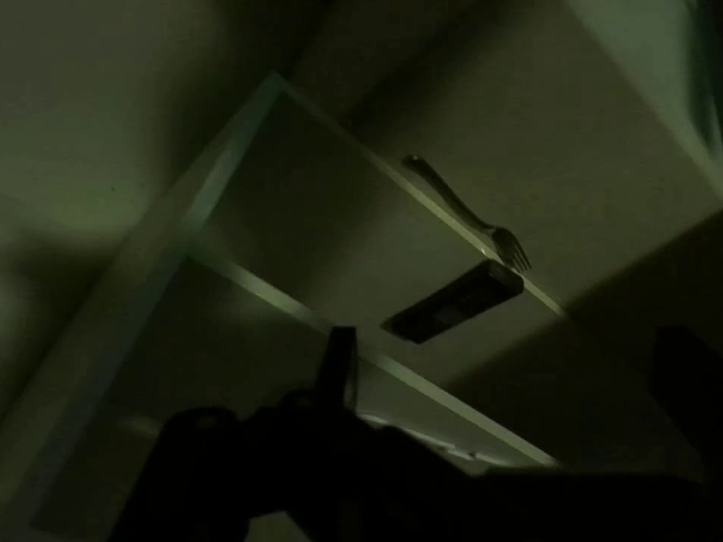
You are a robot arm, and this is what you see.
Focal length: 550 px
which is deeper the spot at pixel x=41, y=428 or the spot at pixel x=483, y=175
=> The spot at pixel x=483, y=175
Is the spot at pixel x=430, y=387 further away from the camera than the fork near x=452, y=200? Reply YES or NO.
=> NO
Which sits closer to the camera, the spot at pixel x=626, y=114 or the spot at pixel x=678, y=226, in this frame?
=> The spot at pixel x=626, y=114
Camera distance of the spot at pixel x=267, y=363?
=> 18.9 in
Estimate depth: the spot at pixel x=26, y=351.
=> 25.7 in
